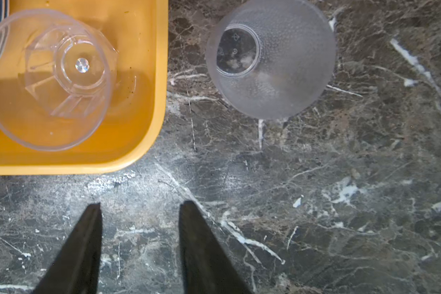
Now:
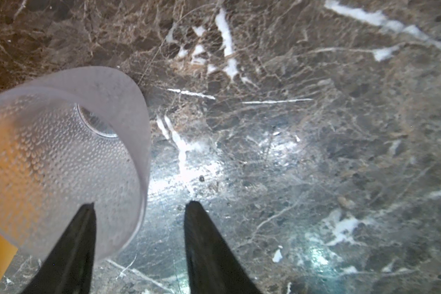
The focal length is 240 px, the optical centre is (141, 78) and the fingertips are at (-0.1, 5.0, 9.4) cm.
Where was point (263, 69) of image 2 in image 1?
[342, 66]
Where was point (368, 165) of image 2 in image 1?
[376, 151]
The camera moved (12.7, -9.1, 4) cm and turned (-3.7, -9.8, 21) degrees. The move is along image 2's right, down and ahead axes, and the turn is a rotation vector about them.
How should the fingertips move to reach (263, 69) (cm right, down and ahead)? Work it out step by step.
In image 1: (342, 66)
Lens distortion: small
Without the rotation = (342, 66) rotated by (3.7, 9.8, -21) degrees = (402, -47)
Disparity in x = 402 - 263 = 139 px
Pixels from centre = 402 - 141 = 261 px
Depth = (focal length * move right - pixels from centre * move ahead) / disparity = (240 * 12.7 - 261 * 4) / 139 = (3048 - 1044) / 139 = 2004 / 139 = 14.4 cm
Right of the camera = (x - centre x) * depth / focal length = (263 - 141) * 14.4 / 240 = 7.3 cm
Down from the camera = (y - centre y) * depth / focal length = (69 - 78) * 14.4 / 240 = -0.5 cm
From the fingertips = (right, down, depth) - fingertips = (7.3, -0.5, 14.4) - (-0.1, 5.0, 9.4) = (7.4, -5.5, 5.0) cm
Between the fingers? no
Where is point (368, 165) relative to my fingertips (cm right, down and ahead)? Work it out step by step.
In image 1: (376, 151)
Lens distortion: small
Without the rotation = (376, 151) rotated by (3.7, 9.8, -21) degrees = (482, 33)
Disparity in y = 33 - 165 = -132 px
Pixels from centre = 33 - 78 = -45 px
Depth = (focal length * move down - pixels from centre * move ahead) / disparity = (240 * (-9.1) - (-45) * 4) / (-132) = (-2184 - (-180)) / (-132) = -2004 / (-132) = 15.2 cm
Right of the camera ~ 14.5 cm
Down from the camera ~ 5.2 cm
From the fingertips = (right, down, depth) - fingertips = (14.5, 5.2, 15.2) - (-0.1, 5.0, 9.4) = (14.6, 0.2, 5.8) cm
Between the fingers? no
